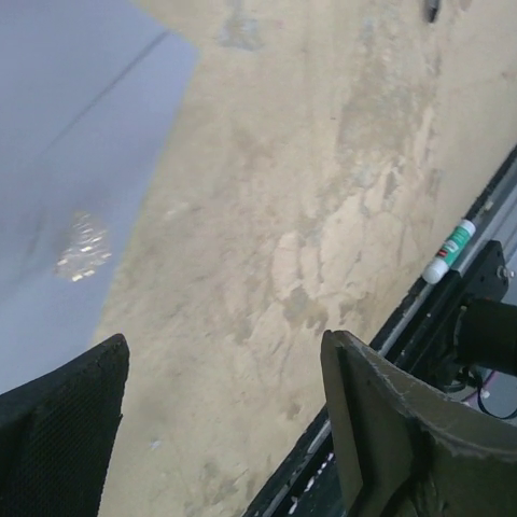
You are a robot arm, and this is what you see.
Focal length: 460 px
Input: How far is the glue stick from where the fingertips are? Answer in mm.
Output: 365 millimetres
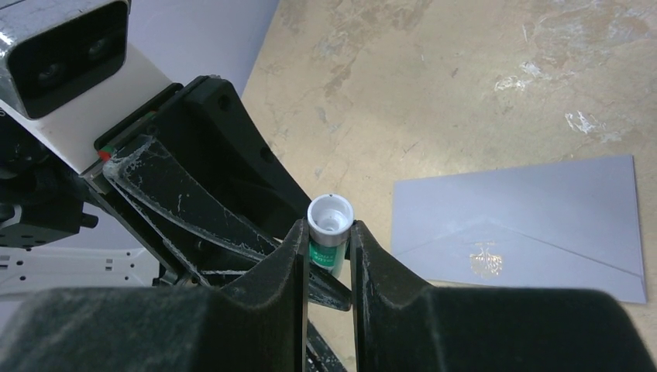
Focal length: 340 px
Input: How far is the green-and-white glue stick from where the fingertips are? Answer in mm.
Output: 18 millimetres
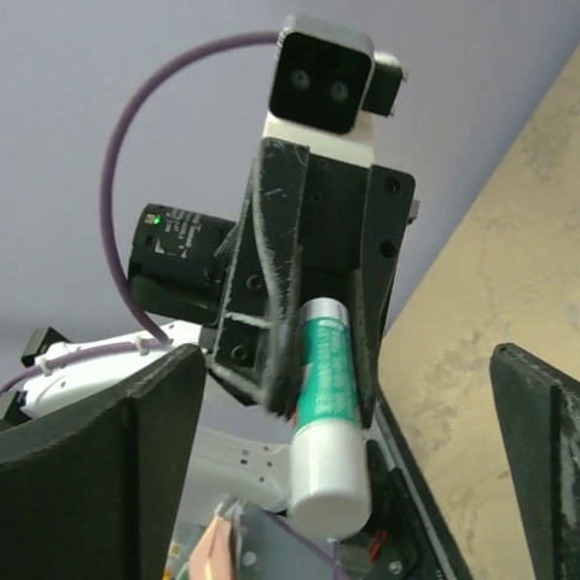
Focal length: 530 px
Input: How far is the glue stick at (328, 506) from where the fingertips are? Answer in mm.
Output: 36 millimetres
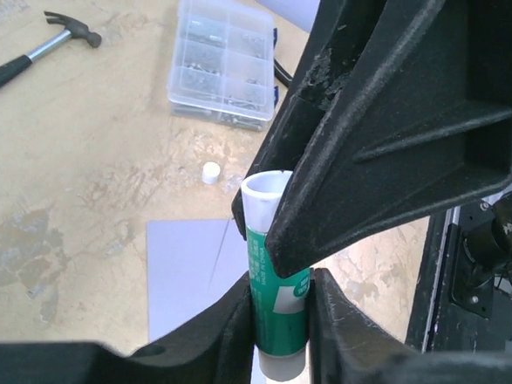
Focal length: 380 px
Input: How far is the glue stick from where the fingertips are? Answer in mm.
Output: 36 millimetres
